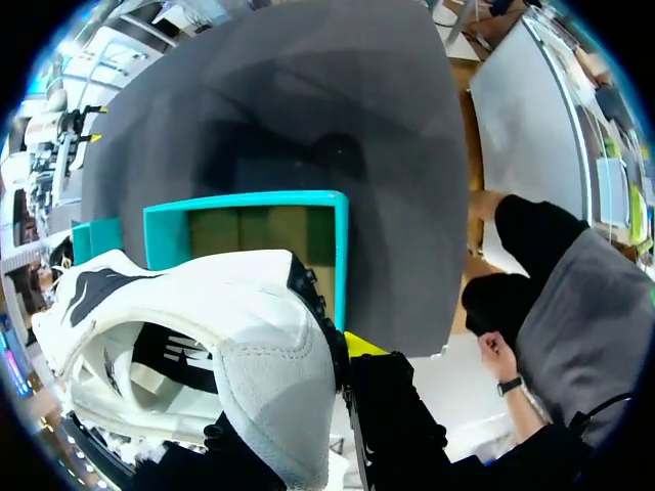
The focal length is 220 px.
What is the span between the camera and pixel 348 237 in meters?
0.393

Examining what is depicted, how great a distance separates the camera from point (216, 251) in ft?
1.418

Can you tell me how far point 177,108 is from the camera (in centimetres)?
39.8

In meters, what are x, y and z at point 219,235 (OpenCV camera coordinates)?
(-0.228, -0.031, 0.424)

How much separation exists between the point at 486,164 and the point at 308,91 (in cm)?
94.4

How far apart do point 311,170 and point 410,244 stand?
0.751 feet

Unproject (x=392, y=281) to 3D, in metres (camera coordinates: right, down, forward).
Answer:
(0.126, 0.060, 0.395)

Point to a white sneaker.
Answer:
[206,327]

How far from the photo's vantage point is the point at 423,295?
390 mm

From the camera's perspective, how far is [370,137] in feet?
1.161

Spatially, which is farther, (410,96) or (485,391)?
(485,391)

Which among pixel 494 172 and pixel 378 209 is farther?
pixel 494 172

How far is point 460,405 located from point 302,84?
137.6cm

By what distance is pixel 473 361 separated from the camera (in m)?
0.892

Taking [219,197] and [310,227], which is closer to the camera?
[219,197]

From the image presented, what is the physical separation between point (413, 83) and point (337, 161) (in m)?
0.243

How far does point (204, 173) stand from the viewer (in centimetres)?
41.6

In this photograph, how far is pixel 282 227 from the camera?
400mm
